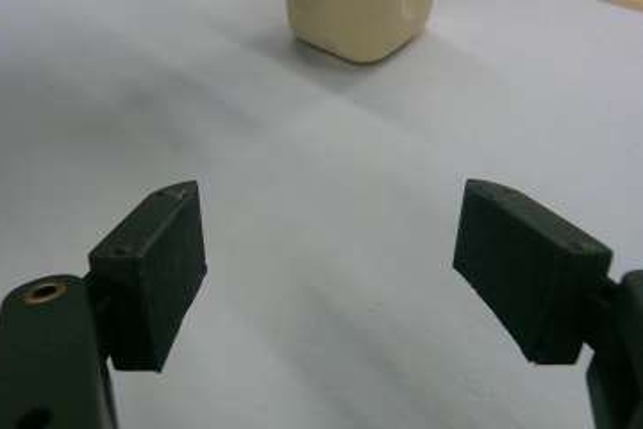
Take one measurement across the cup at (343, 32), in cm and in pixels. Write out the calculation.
Real size: about 8.5 cm
Edges: (293, 32), (418, 32)
Size in the image = 418 - 293 = 125 px
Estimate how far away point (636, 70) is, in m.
0.25
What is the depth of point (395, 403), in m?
0.14
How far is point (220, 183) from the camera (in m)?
0.20
